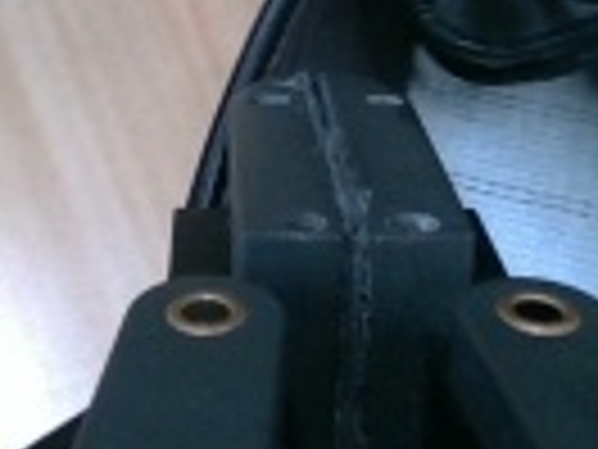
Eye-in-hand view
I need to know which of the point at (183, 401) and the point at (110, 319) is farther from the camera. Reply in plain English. The point at (110, 319).
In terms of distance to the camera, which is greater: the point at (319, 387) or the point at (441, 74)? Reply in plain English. That would be the point at (441, 74).
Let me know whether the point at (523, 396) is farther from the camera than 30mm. yep
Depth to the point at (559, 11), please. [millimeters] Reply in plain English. The depth is 178mm.
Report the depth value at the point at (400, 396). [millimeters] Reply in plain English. Roughly 85mm.
